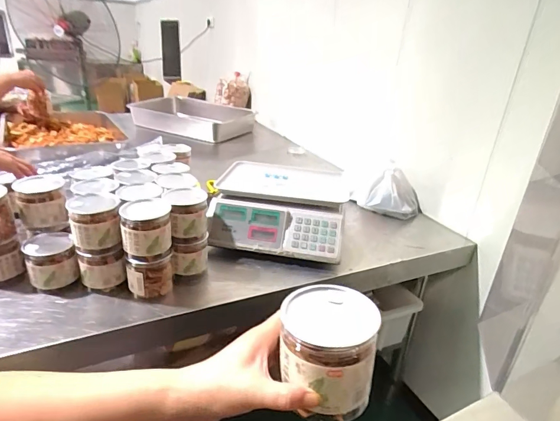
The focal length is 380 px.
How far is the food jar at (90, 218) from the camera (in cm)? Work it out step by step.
Edges: (93, 194), (93, 251)
True size: about 10.7 cm
Apparent size = 251 - 194 = 57 px
Depth = focal length * true size / apparent size = 380 * 10.7 / 57 = 71.3 cm
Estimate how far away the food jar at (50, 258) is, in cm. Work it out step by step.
Edges: (43, 232), (57, 289)
True size: about 11.1 cm
Apparent size = sqrt((57 - 43)^2 + (289 - 232)^2) = 59 px
Depth = focal length * true size / apparent size = 380 * 11.1 / 59 = 71.5 cm
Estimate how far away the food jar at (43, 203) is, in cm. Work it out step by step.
Edges: (38, 174), (38, 232)
True size: about 11.6 cm
Apparent size = 232 - 174 = 58 px
Depth = focal length * true size / apparent size = 380 * 11.6 / 58 = 76.0 cm
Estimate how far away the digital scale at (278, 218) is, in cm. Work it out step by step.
Edges: (210, 201), (344, 221)
True size: about 35.6 cm
Apparent size = sqrt((344 - 210)^2 + (221 - 201)^2) = 135 px
Depth = focal length * true size / apparent size = 380 * 35.6 / 135 = 100.2 cm
